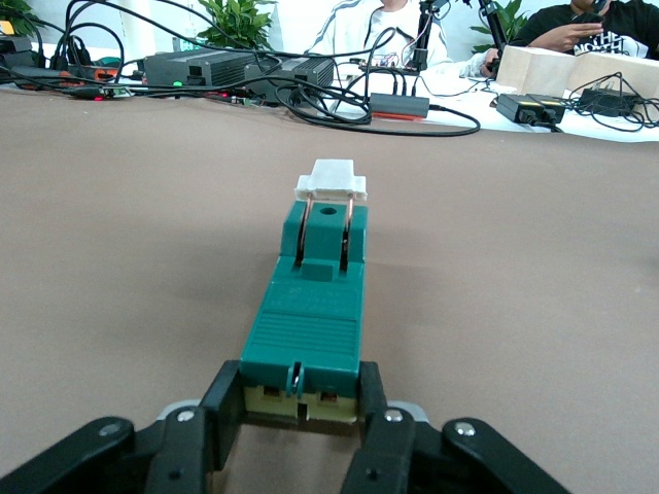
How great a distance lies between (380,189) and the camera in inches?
14.16

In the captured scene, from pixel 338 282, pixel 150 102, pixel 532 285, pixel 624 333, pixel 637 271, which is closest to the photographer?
pixel 338 282

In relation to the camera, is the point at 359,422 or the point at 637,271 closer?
the point at 359,422

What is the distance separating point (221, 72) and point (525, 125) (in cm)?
51.6

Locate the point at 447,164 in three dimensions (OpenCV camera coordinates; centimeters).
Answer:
(12.5, -9.5, 43.4)

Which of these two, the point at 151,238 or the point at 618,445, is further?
the point at 151,238

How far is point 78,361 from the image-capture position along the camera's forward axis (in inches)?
6.80

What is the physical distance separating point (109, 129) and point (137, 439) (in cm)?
47.0

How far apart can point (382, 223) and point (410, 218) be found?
25 millimetres

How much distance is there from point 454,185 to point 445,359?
0.231 m

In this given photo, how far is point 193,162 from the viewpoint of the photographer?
0.393 m

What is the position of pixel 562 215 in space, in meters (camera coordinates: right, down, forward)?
(0.194, -0.030, 0.334)

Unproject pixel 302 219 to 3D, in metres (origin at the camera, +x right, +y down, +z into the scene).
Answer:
(-0.015, -0.016, 0.198)

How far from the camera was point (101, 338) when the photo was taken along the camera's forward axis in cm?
18.5

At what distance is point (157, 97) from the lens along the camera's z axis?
0.636 m

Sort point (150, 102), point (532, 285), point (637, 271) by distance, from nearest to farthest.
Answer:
point (532, 285)
point (637, 271)
point (150, 102)

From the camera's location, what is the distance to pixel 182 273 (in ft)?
0.766

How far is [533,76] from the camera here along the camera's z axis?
0.887 metres

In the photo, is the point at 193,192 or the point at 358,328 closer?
the point at 358,328

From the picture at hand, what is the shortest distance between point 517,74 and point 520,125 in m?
0.367

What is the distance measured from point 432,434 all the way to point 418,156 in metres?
0.378

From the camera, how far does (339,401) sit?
0.477 feet

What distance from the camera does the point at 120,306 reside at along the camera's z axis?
0.205 m
